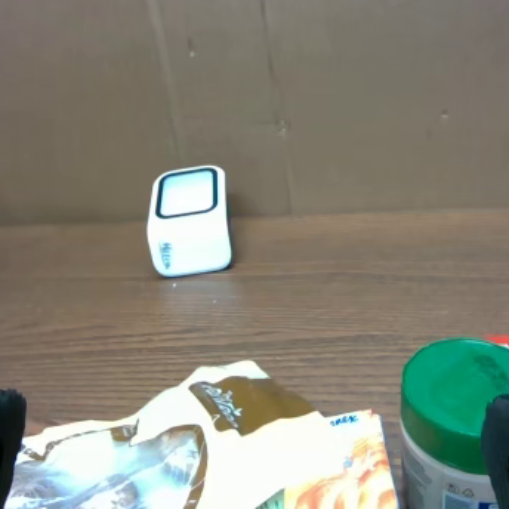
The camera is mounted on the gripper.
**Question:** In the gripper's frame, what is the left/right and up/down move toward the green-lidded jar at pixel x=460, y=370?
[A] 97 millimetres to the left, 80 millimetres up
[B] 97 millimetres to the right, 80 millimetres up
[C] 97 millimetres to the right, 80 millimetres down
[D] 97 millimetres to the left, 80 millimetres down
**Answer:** C

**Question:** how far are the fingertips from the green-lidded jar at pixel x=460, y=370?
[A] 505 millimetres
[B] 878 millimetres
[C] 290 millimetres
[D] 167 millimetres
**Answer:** D

